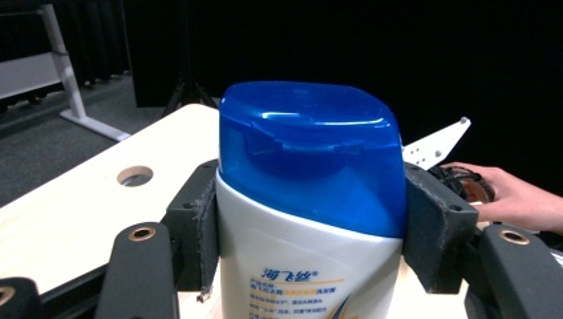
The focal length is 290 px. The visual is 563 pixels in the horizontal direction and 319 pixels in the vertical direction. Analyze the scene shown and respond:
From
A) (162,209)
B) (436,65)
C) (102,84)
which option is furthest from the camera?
(102,84)

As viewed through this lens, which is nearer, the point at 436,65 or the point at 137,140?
the point at 137,140

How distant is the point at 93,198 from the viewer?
38.1 cm

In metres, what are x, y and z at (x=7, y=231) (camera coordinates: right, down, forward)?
(-0.312, 0.082, 0.326)

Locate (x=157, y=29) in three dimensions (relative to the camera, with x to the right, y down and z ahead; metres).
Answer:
(-0.599, -0.625, 1.380)

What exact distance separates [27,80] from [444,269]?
6.180 feet

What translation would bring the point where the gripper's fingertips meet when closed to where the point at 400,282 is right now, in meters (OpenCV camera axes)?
(0.133, 0.140, 0.230)

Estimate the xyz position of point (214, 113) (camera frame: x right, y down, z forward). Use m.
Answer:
(-0.139, -0.095, 0.597)

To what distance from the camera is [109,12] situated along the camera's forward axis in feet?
6.259

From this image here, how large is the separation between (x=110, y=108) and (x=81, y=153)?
0.445 meters

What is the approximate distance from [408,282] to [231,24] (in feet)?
4.289

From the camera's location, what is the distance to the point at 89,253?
0.319 m

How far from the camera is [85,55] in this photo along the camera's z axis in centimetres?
188.4

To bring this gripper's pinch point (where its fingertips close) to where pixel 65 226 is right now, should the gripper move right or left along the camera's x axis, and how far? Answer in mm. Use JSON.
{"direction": "left", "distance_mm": 268}

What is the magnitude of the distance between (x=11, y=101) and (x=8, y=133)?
11.78 inches

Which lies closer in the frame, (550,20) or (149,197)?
(149,197)

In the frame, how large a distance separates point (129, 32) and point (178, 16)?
26.3cm

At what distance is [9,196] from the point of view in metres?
1.188

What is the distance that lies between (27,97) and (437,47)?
2.162 meters

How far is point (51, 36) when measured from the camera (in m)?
1.382

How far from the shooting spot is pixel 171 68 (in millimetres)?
1510

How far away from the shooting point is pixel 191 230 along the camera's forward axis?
0.231 feet

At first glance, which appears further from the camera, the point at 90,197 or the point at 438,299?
the point at 90,197

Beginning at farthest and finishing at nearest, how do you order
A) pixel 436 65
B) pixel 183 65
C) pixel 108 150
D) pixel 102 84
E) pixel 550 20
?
1. pixel 102 84
2. pixel 183 65
3. pixel 436 65
4. pixel 550 20
5. pixel 108 150

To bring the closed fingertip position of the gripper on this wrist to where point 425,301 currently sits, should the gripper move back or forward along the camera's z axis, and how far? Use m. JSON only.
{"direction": "forward", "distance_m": 0.216}

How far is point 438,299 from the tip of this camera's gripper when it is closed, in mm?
320

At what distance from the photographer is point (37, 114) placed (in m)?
1.646
